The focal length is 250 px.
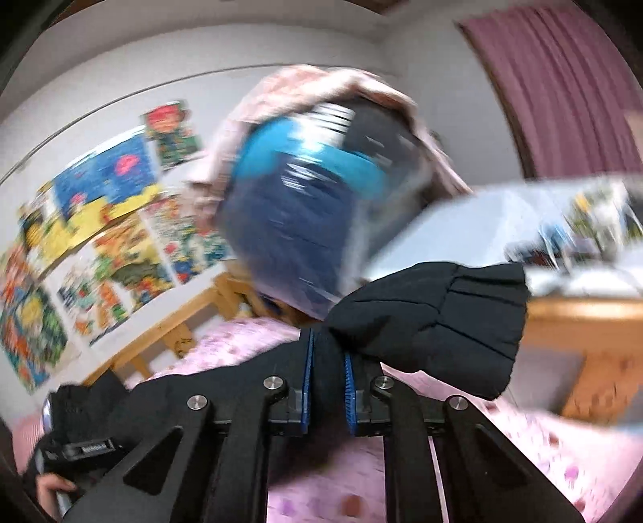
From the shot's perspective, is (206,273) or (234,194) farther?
(206,273)

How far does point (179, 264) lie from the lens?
2.972 ft

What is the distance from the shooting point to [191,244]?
93.7 centimetres

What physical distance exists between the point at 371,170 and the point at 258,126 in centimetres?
18.6

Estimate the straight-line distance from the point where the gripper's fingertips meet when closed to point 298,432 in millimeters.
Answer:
68

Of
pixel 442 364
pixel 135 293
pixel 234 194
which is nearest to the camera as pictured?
pixel 442 364

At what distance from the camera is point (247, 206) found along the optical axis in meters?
0.326

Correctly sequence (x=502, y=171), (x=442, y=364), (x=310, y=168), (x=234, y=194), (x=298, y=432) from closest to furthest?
(x=298, y=432) → (x=442, y=364) → (x=310, y=168) → (x=234, y=194) → (x=502, y=171)

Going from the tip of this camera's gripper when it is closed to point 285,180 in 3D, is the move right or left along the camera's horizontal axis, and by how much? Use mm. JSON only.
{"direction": "left", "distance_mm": 51}

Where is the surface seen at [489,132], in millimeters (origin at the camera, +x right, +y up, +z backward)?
(1438, 1202, -1539)

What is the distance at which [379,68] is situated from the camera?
170.4cm

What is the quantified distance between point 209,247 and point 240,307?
0.979ft

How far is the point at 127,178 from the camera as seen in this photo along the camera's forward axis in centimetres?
73.6

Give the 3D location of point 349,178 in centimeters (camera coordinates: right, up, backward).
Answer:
(3.2, 11.5, -29.2)

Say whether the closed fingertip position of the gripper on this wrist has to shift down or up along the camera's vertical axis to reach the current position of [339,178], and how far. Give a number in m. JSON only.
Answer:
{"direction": "up", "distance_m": 0.149}

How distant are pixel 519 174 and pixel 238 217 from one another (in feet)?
7.469

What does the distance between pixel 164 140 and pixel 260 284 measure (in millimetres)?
972

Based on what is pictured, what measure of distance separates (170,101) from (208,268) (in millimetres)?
862

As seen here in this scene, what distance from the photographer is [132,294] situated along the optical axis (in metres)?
0.772

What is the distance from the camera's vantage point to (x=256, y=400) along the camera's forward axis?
2.59 inches

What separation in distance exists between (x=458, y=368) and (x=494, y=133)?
7.720 feet

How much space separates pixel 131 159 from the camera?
29.05 inches

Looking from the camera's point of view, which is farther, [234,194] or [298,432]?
[234,194]

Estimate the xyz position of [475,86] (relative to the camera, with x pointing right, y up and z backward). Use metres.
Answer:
(1.315, 1.593, -1.382)

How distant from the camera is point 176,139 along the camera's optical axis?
856 mm

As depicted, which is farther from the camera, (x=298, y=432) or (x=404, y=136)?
(x=404, y=136)

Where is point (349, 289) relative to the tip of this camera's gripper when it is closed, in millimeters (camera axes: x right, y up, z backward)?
(30, 13, -173)
